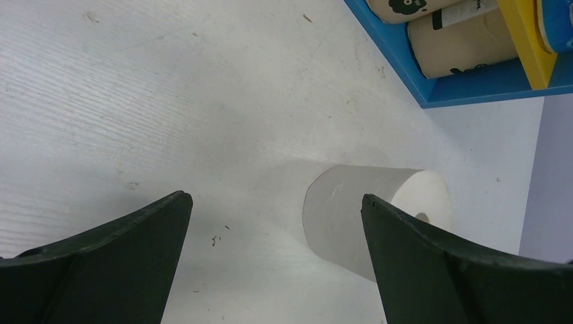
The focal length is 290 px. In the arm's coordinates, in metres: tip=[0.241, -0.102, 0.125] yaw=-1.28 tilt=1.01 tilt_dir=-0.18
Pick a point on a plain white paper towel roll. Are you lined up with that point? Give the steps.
Plain white paper towel roll: pixel (411, 188)
Going straight down, the gripper lands at: (198, 181)
Offset right in the image ≈ 0.146 m
Offset up in the image ≈ -0.004 m
Image right, in the arm's axes = (cos(yaw), sin(yaw)) = (cos(-1.28), sin(-1.28)) = (0.287, -0.958)
Image up, in the arm's axes = (-sin(yaw), cos(yaw)) = (0.958, 0.287)
Move = offset right × image right + offset up × image up = 0.146 × (0.287, -0.958) + (-0.004) × (0.958, 0.287) = (0.038, -0.141) m
Goal = tip + move = (0.241, -0.102) + (0.038, -0.141) = (0.279, -0.243) m
Distance to move = √(0.038² + (-0.141)²) = 0.146 m
Lined up (within 0.02 m)? 0.146 ≥ 0.02, so no
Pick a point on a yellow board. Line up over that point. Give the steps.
Yellow board: pixel (544, 65)
Going straight down, the gripper lands at: (198, 181)
Offset right in the image ≈ 0.301 m
Offset up in the image ≈ 0.114 m
Image right, in the arm's axes = (cos(yaw), sin(yaw)) = (cos(-1.28), sin(-1.28)) = (0.287, -0.958)
Image up, in the arm's axes = (-sin(yaw), cos(yaw)) = (0.958, 0.287)
Move = offset right × image right + offset up × image up = 0.301 × (0.287, -0.958) + 0.114 × (0.958, 0.287) = (0.196, -0.256) m
Goal = tip + move = (0.241, -0.102) + (0.196, -0.256) = (0.437, -0.358) m
Distance to move = √(0.196² + (-0.256)²) = 0.322 m
Lined up to begin with (within 0.02 m)? 0.322 ≥ 0.02, so no
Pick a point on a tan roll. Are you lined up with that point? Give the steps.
Tan roll: pixel (468, 45)
Going straight down, the gripper lands at: (198, 181)
Offset right in the image ≈ 0.282 m
Offset up in the image ≈ 0.150 m
Image right, in the arm's axes = (cos(yaw), sin(yaw)) = (cos(-1.28), sin(-1.28)) = (0.287, -0.958)
Image up, in the arm's axes = (-sin(yaw), cos(yaw)) = (0.958, 0.287)
Move = offset right × image right + offset up × image up = 0.282 × (0.287, -0.958) + 0.150 × (0.958, 0.287) = (0.225, -0.227) m
Goal = tip + move = (0.241, -0.102) + (0.225, -0.227) = (0.466, -0.329) m
Distance to move = √(0.225² + (-0.227)²) = 0.320 m
Lined up (within 0.02 m)? 0.320 ≥ 0.02, so no
